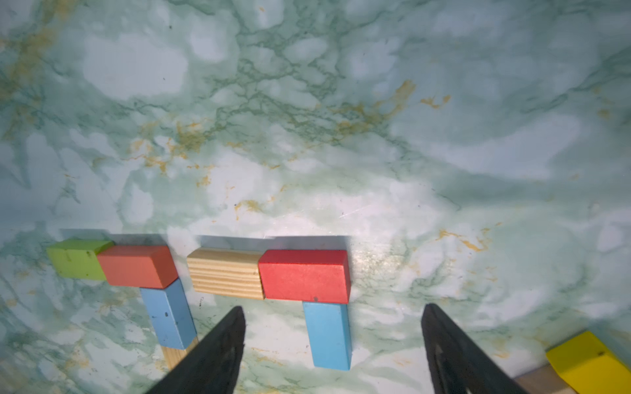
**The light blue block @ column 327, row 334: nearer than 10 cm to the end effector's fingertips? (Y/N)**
Y

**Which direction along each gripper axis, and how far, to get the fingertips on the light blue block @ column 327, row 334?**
0.1 cm to the left / 6.5 cm down / 3.4 cm forward

